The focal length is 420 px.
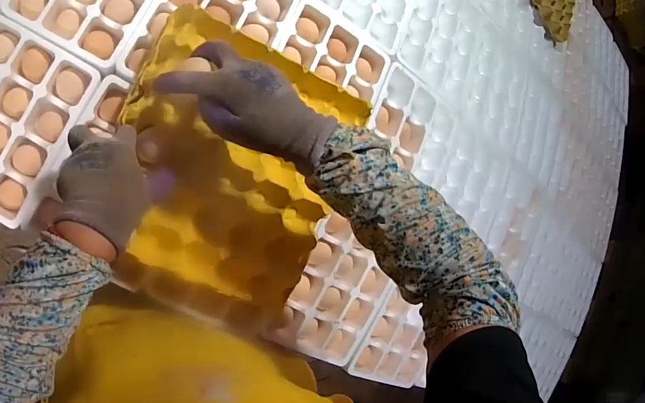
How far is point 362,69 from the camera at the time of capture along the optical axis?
0.675 meters

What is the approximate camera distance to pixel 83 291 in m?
0.288

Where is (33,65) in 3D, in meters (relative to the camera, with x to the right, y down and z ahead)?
(-0.377, -0.175, 0.442)

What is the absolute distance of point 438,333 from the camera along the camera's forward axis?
1.137 feet

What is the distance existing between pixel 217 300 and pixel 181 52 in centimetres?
32.6

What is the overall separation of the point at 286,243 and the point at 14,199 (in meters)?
0.371

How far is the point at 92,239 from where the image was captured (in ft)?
0.953

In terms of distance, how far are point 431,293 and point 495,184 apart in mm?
553

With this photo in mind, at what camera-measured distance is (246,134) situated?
1.195 feet

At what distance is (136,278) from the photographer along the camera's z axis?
522mm

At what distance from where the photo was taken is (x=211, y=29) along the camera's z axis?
454 millimetres

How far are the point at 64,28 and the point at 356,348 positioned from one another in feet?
2.246

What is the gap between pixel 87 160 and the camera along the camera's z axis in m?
0.320

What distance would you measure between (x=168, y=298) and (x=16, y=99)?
34.9 cm

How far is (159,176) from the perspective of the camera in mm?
403

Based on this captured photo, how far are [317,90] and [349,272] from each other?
29.3 centimetres

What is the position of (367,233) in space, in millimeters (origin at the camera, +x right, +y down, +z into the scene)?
(43, 31, 396)

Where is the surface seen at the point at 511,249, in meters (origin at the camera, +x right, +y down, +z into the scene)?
(0.450, 0.125, 0.917)
